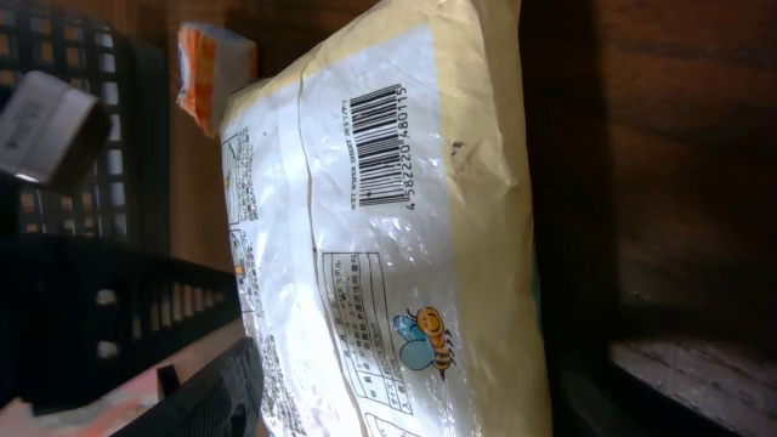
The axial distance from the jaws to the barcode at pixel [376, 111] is 0.4 inches.
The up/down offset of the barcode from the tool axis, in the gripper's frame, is 2.3 inches up.
